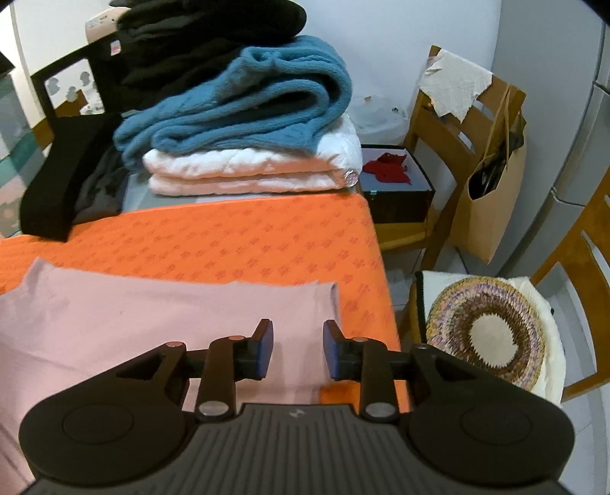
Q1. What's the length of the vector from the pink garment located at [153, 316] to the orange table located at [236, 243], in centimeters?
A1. That's roughly 11.5 cm.

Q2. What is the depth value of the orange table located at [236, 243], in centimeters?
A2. Close to 29.5 cm.

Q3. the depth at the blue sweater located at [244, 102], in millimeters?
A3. It's 256 mm away.

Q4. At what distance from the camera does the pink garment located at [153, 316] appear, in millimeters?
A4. The depth is 233 mm.

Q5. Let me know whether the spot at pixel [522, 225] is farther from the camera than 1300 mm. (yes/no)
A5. No

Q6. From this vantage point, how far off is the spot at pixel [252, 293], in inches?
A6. Around 9.6 in.

